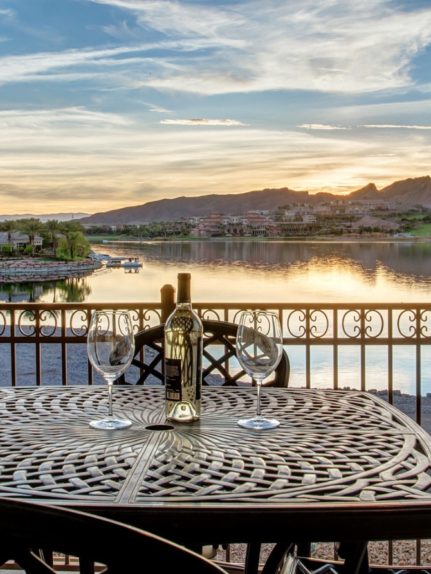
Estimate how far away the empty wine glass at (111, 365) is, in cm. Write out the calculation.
Endpoints: (110, 310), (110, 429)
Real size ≈ 32.2 cm
Size in pixels = 429 - 310 = 119 px
Focal length ≈ 660 px
Distance from the camera = focal length * real size / size in pixels = 660 * 32.2 / 119 = 178.6 cm
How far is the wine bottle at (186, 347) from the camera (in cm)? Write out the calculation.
Endpoints: (185, 272), (180, 422)
Real size ≈ 38.9 cm
Size in pixels = sqrt((185 - 180)^2 + (422 - 272)^2) = 150 px
Distance from the camera = focal length * real size / size in pixels = 660 * 38.9 / 150 = 171.2 cm
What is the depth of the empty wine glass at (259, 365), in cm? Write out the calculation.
Endpoints: (259, 310), (259, 429)
Real size ≈ 32.1 cm
Size in pixels = 429 - 310 = 119 px
Distance from the camera = focal length * real size / size in pixels = 660 * 32.1 / 119 = 178.0 cm
